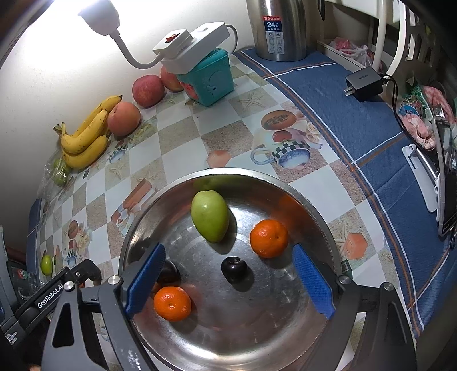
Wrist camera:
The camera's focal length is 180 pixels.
The green fruit measures 39 mm across.
From the viewpoint of this photo, the green fruit is 167 mm away.
The distance separating the dark cherry at [234, 269] and the teal box at [210, 83] is roughly 262 mm.
Between the dark cherry and the teal box, the one lying at greater depth is the teal box.
